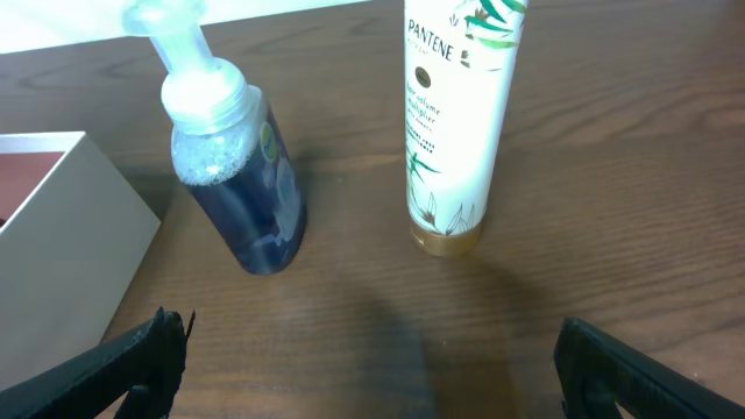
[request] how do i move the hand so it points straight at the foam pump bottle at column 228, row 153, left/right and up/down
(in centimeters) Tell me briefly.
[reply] Roughly 7.1 cm left and 1.8 cm up.
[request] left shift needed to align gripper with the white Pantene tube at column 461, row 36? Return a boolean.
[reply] false
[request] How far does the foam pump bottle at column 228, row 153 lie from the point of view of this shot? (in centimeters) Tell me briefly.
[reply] About 18.9 cm.
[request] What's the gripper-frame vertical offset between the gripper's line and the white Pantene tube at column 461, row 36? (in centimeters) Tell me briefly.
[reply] 7.1 cm up relative to the gripper axis.
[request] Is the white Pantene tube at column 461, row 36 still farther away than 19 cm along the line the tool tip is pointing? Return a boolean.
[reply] false
